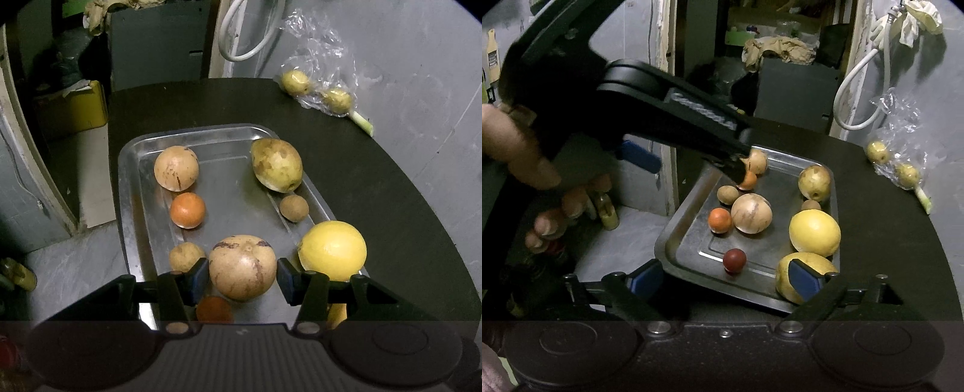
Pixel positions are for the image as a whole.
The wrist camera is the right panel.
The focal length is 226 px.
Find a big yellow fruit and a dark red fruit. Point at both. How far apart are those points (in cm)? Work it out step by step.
Big yellow fruit: pixel (815, 232), depth ≈ 23.0 cm
Dark red fruit: pixel (734, 261), depth ≈ 22.8 cm
Offset in the image plane ≈ 9.2 cm
Depth offset = 23.0 − 22.8 = 0.2 cm
Distance = √(offset in the image plane² + depth offset²) = √(9.2² + 0.2²) = 9.2 cm
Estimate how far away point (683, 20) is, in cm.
70.1
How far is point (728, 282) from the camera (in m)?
0.230
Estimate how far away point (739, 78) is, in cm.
151.4
